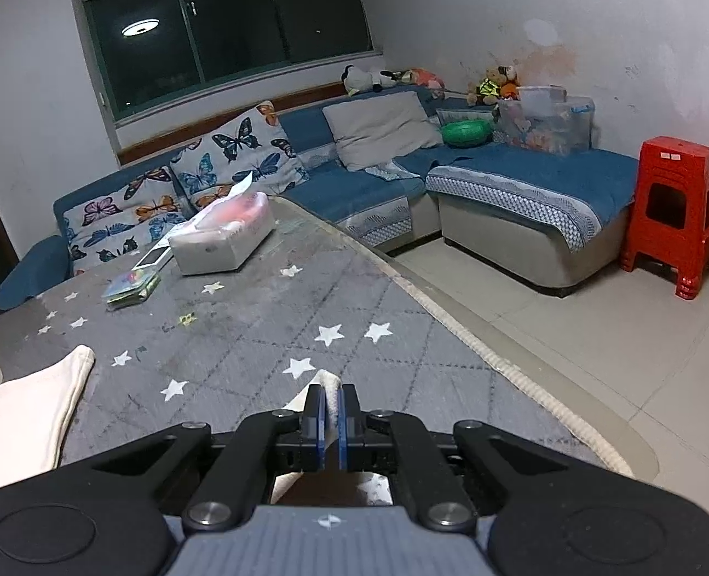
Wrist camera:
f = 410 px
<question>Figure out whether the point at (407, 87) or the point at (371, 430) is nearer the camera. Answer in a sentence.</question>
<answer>Of the two, the point at (371, 430) and the point at (407, 87), the one nearest the camera is the point at (371, 430).</answer>
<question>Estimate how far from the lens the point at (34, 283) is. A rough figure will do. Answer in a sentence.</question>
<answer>The z-distance from the camera to the point at (34, 283) is 120 cm.</answer>
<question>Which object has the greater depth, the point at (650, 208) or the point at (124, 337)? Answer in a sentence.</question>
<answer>Ranking the point at (650, 208) and the point at (124, 337) by depth, the farther comes out as the point at (650, 208).</answer>
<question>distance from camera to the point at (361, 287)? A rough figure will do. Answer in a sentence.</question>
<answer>Seen from the camera, the point at (361, 287) lies at a depth of 36 cm.</answer>
